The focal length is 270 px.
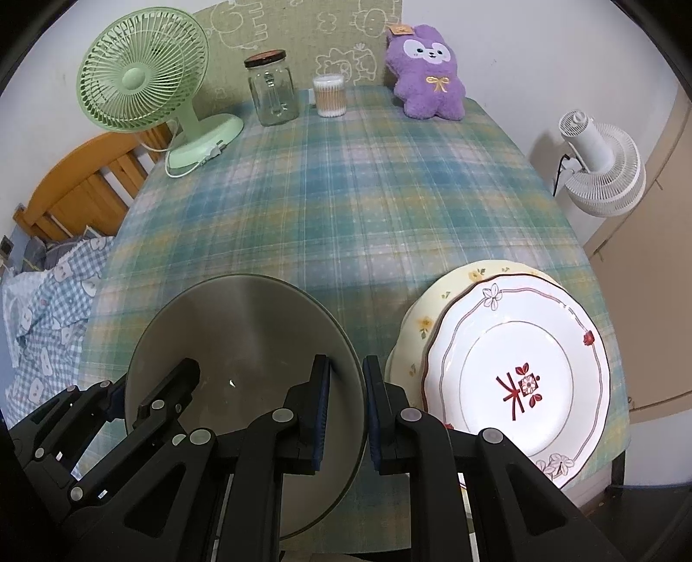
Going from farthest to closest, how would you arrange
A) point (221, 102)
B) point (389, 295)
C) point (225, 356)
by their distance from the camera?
point (221, 102), point (389, 295), point (225, 356)

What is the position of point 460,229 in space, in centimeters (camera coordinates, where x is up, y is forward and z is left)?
(7.5, 27.0, -13.0)

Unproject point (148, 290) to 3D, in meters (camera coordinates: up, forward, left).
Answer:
(0.007, 0.266, 0.243)

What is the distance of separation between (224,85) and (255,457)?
653 mm

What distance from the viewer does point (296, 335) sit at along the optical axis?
0.135 meters

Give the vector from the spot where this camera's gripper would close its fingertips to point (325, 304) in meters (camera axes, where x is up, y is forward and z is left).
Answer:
(0.030, 0.114, 0.018)

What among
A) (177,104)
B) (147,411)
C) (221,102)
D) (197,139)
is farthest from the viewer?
(221,102)

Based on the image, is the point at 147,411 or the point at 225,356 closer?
the point at 147,411

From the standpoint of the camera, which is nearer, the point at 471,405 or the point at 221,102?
the point at 471,405

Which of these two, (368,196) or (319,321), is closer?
(319,321)

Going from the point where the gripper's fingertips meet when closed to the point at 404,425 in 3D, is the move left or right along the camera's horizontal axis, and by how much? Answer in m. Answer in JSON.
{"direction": "right", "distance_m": 0.017}

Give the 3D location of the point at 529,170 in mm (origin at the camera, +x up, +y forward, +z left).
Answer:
(204, 318, -300)

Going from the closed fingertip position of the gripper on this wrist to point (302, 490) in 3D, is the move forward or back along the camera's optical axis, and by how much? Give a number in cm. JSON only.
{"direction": "back", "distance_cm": 2.8}

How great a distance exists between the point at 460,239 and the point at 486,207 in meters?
0.073

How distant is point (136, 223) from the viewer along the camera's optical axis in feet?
1.068

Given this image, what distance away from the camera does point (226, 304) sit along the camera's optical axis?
0.135m

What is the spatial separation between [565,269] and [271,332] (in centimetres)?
32.8

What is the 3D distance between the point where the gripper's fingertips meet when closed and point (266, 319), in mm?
50

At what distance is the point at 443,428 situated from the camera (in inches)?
2.76

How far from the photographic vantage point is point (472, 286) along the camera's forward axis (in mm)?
188

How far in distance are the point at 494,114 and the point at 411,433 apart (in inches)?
29.45

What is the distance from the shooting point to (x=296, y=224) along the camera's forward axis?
11.28 inches

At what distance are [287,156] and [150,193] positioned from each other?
0.864 feet

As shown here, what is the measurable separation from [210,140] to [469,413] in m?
0.532

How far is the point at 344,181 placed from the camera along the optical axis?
1.029 feet

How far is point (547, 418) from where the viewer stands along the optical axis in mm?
152

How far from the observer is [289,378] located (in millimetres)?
151
